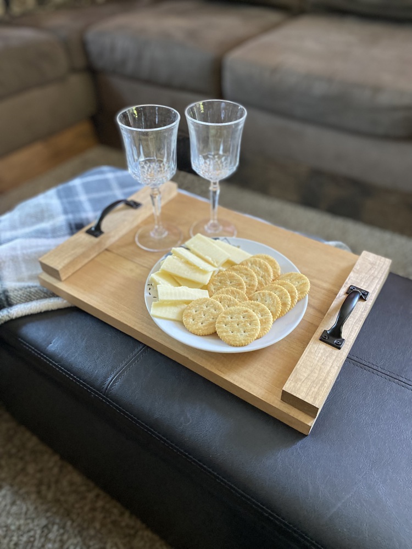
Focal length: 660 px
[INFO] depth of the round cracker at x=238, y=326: 27.3 inches
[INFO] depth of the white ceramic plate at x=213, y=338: 27.4 inches
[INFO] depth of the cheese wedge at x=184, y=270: 29.7 inches
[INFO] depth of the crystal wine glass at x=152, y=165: 31.4 inches
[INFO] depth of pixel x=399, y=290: 31.1 inches
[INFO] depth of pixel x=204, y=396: 27.0 inches
